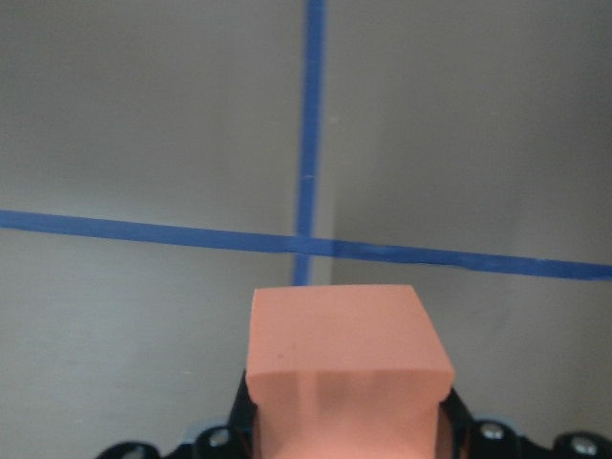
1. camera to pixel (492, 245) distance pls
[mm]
Approx. 242 mm.
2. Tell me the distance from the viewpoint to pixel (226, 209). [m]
Approx. 0.236 m.
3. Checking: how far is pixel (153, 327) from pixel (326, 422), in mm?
Approx. 135 mm.
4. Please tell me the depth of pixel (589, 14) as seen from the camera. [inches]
Approx. 8.7 in.
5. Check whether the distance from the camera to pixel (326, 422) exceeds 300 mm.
No.
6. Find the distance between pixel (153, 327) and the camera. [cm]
Approx. 24.7 cm.
